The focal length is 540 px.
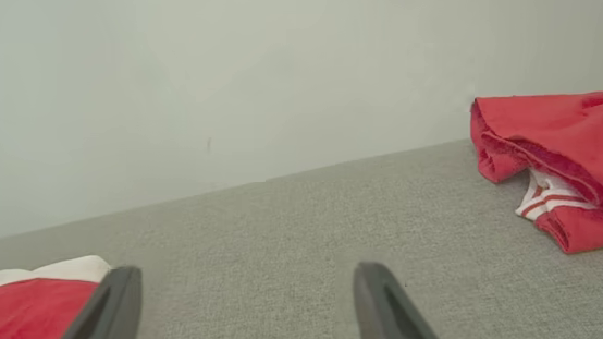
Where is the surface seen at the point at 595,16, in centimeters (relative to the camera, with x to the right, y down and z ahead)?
(31.0, -15.7, 61.6)

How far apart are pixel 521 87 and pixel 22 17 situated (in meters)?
0.561

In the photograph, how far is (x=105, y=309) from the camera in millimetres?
94

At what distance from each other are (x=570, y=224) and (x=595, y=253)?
0.063 ft

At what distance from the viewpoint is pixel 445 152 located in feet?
1.512

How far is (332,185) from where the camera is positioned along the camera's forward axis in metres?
0.434

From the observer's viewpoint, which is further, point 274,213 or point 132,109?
point 132,109

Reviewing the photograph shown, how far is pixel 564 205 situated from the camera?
29.8cm

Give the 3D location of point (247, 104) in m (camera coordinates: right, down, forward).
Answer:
(-0.063, -0.074, 0.641)

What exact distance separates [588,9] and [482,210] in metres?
0.383

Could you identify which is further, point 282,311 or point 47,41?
point 47,41

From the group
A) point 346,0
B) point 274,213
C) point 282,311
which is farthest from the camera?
point 346,0

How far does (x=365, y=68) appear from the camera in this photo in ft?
2.070

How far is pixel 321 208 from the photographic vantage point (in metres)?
0.391

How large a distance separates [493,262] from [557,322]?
53mm

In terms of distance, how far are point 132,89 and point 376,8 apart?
0.936 ft

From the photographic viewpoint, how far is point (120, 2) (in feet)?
1.988

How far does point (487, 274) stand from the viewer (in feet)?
0.917

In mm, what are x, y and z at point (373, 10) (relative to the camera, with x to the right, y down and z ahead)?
(76, -165, 613)

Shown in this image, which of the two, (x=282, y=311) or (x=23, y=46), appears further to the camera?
(x=23, y=46)

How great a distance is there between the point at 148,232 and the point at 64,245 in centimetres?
7.4

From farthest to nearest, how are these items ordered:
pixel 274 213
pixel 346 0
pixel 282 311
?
pixel 346 0 → pixel 274 213 → pixel 282 311

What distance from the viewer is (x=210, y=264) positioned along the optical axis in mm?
339
